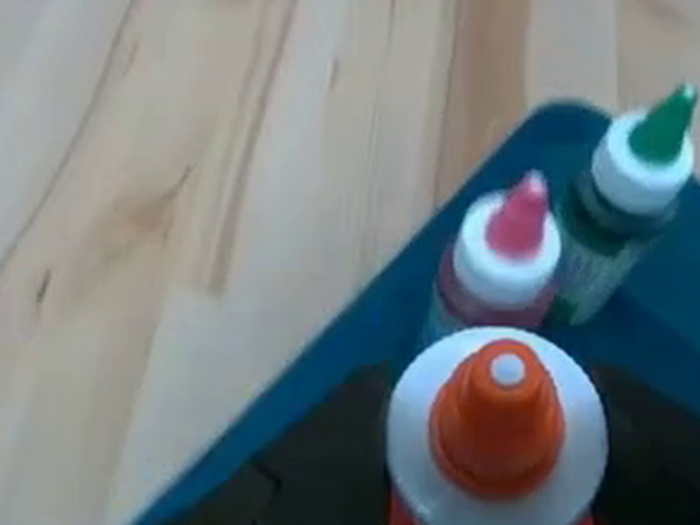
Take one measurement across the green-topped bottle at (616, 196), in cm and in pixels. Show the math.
True size ≈ 3.1 cm
Edge pixels: (582, 172), (662, 229)
Apparent size = √((662 − 582)² + (229 − 172)²) = 98 px
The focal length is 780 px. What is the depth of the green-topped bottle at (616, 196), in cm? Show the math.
Depth = focal length × true size ÷ apparent size = 780 × 3.1 ÷ 98 = 24.7 cm
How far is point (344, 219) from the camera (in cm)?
31.8
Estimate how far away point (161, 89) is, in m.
0.336
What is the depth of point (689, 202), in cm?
26.9
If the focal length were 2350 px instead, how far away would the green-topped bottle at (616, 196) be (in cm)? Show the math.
Depth = focal length × true size ÷ apparent size = 2350 × 3.1 ÷ 98 = 74.3 cm
